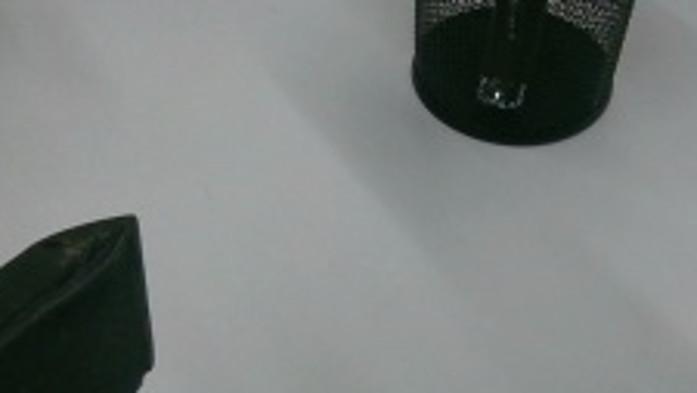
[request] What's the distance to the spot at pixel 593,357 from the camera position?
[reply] 197 millimeters.
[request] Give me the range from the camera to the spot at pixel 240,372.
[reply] 205 millimeters.
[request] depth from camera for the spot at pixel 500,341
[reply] 204 millimeters.
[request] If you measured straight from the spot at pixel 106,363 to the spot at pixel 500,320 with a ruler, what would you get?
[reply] 151 millimeters.
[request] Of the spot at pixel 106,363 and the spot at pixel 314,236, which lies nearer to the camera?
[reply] The spot at pixel 106,363.
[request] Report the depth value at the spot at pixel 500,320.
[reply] 208 millimeters.
